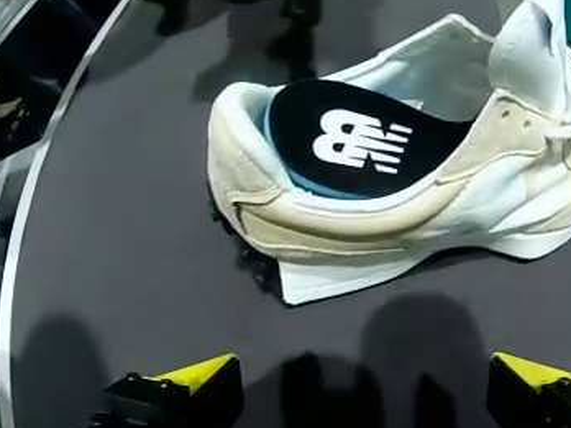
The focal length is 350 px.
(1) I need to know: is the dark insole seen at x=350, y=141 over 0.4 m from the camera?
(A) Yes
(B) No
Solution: B
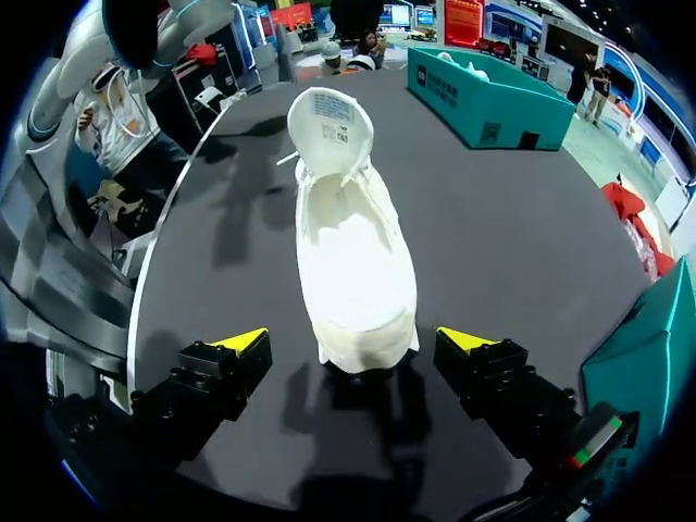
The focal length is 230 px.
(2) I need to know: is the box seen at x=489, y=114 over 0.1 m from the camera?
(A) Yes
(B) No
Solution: A
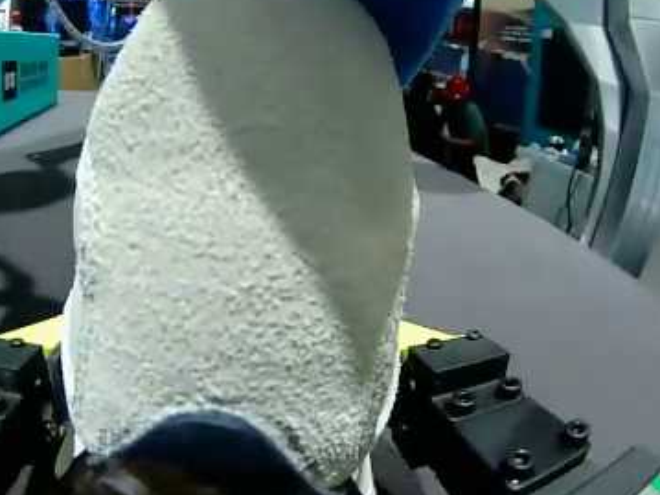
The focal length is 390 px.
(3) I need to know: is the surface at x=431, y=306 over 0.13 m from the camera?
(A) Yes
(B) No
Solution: A
